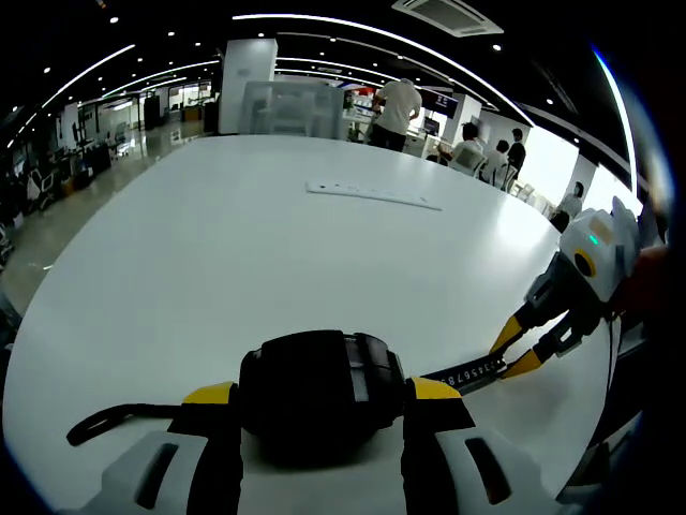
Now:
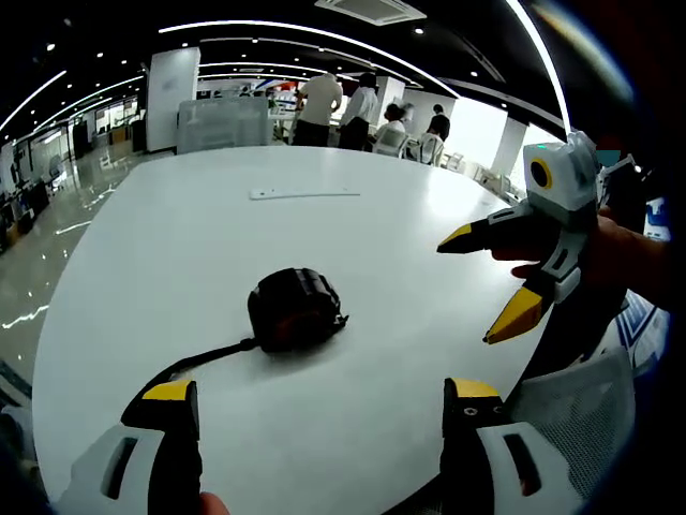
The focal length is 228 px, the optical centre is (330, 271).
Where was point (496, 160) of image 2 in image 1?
[565, 197]
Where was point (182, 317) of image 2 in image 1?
[164, 336]
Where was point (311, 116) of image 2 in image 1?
[388, 122]
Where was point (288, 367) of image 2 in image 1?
[291, 462]
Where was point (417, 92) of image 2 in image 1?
[493, 115]
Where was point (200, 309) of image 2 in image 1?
[190, 333]
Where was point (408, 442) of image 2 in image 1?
out of view
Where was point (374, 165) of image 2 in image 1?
[450, 180]
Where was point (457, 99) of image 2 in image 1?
[531, 127]
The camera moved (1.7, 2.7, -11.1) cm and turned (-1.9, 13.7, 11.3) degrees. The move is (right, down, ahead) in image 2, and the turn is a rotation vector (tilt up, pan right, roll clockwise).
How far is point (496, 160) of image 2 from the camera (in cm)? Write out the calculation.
Match in image 1: (565, 197)
Lens distortion: too large to triangulate
Depth by eye ≈ 384.3 cm
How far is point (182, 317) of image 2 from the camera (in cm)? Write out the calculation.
Match in image 1: (164, 336)
Lens distortion: too large to triangulate
Depth by eye ≈ 22.9 cm
